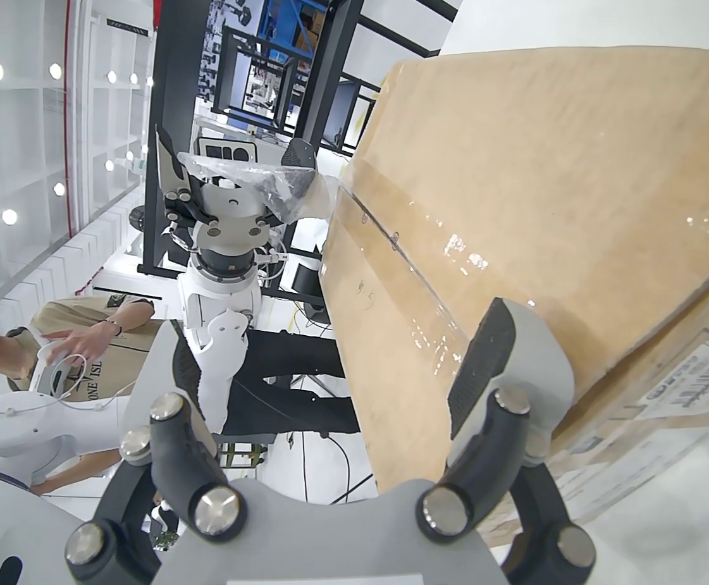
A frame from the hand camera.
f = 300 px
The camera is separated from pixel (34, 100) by 341.8 cm.
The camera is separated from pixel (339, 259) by 31.4 cm.
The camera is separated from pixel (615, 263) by 9.2 cm.
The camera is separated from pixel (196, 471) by 6.4 cm.
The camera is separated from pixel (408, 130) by 22.5 cm.
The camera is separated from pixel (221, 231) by 29.0 cm.
